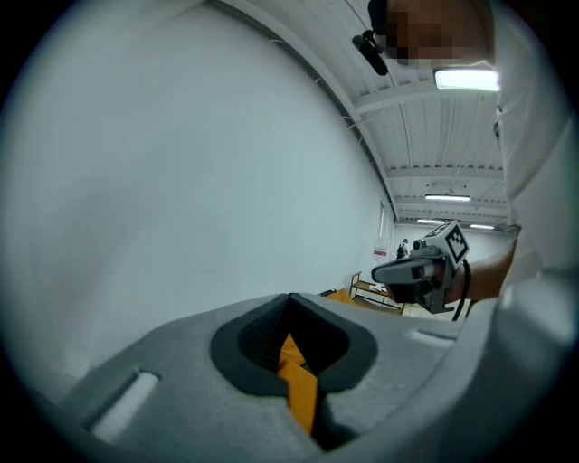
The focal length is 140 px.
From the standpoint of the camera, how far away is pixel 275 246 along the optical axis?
2.772 ft

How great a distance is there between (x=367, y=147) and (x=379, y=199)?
53.61 inches

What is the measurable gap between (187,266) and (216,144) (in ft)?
1.92

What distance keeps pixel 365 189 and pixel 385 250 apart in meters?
1.07

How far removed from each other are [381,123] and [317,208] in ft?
5.98

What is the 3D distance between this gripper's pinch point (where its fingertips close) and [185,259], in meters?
0.60

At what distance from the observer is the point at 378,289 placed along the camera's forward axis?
1.44 m

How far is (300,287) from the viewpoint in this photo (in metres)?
1.04

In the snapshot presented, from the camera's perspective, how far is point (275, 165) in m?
0.81

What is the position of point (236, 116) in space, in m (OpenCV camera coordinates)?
(-0.292, -0.634, 0.593)

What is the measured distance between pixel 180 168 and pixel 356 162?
2097mm

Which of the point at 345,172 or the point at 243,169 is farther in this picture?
the point at 345,172

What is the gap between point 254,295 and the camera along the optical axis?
29.26 inches

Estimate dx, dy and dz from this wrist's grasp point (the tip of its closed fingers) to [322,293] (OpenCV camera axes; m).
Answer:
(0.318, 0.568, 1.156)

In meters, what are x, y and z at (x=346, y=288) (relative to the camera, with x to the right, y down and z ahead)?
(0.799, 0.811, 1.741)

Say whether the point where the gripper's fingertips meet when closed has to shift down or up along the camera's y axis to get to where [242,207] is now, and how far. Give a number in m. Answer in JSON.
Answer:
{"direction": "up", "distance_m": 0.175}

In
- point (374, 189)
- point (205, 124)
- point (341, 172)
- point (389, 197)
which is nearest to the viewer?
point (205, 124)

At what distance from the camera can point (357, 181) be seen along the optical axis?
1.81 m

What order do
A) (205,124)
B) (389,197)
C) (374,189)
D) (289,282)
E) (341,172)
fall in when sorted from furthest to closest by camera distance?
(389,197) > (374,189) > (341,172) > (289,282) > (205,124)

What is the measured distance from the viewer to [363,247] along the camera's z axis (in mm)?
2112

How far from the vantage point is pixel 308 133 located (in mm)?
1011

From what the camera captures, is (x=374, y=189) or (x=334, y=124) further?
(x=374, y=189)

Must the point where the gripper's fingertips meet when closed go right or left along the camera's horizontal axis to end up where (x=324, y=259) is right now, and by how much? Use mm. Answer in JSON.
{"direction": "right", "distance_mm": 320}

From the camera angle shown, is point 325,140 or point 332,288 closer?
point 325,140

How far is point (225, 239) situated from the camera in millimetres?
628

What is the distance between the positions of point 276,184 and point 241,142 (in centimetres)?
32.0

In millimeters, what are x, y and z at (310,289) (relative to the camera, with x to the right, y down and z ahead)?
(186, 519, 1137)
